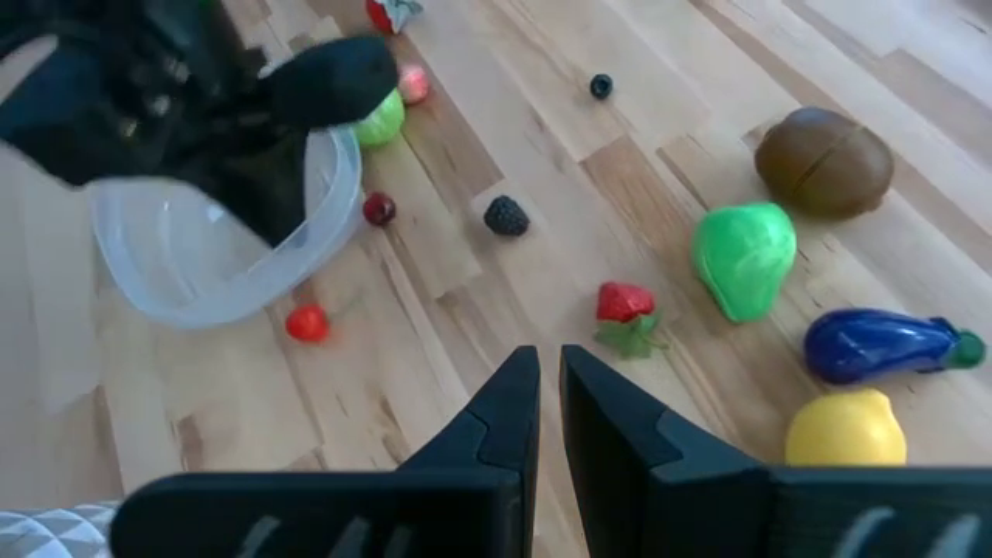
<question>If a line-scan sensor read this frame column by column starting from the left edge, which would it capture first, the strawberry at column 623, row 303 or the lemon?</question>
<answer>the strawberry</answer>
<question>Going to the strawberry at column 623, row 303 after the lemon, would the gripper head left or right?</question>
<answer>left</answer>
